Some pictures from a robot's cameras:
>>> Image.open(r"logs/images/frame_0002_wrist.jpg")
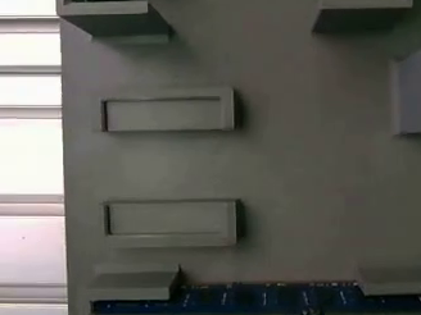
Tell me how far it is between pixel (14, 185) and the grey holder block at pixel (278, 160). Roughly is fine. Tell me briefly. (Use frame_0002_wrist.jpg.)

Straight line: 0.12 m.

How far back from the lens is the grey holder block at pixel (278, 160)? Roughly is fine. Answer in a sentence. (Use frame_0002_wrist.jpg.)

Its depth is about 0.22 m.

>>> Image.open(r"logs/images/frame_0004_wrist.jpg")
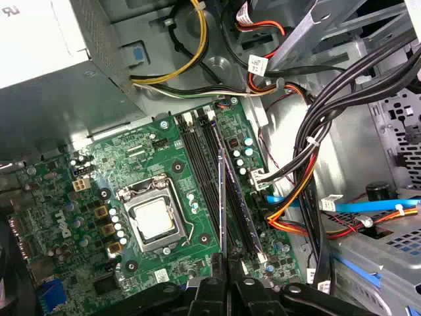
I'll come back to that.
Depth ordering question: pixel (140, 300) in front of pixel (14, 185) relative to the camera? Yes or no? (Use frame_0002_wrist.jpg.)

yes

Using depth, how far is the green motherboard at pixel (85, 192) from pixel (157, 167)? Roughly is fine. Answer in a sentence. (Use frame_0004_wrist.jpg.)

It comes to 0.07 m.

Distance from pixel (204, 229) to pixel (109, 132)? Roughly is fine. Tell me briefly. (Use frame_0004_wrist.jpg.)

About 0.13 m.

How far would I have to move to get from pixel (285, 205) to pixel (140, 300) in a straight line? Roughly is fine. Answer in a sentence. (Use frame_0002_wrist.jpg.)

That's roughly 0.07 m.

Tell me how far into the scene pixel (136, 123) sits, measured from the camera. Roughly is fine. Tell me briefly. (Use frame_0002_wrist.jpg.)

0.21 m or so.

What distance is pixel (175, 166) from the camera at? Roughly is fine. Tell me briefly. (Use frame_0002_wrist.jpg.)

Close to 0.22 m.

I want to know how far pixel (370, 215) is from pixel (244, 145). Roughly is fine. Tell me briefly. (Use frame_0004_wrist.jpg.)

Approximately 0.13 m.

